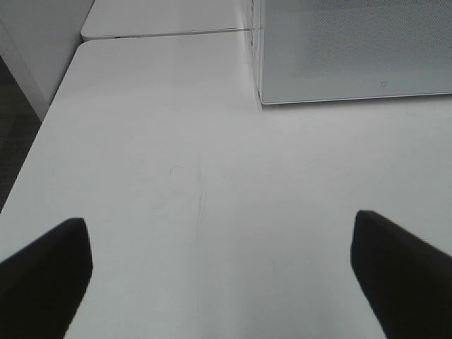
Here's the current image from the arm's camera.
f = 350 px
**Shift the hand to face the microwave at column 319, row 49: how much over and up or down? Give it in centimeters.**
12.2 right, then 3.9 up

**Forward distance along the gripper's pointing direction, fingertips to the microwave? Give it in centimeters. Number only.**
34.7

